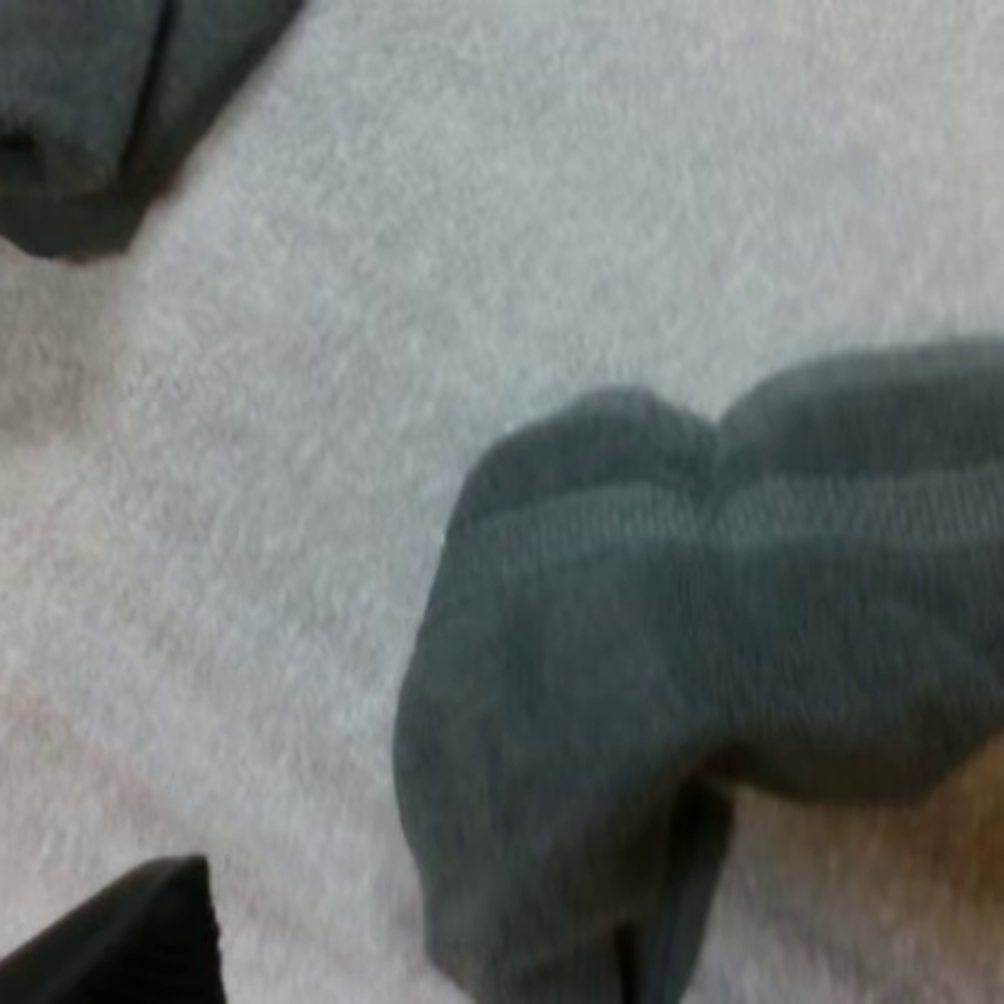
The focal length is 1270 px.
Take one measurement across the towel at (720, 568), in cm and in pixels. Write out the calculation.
Real size ≈ 15.5 cm
Edge pixels: (582, 400), (912, 801)
Size in pixels = √((912 − 582)² + (801 − 400)²) = 519 px
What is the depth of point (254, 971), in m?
0.381
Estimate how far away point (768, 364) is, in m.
0.401
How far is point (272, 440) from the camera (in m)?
0.412
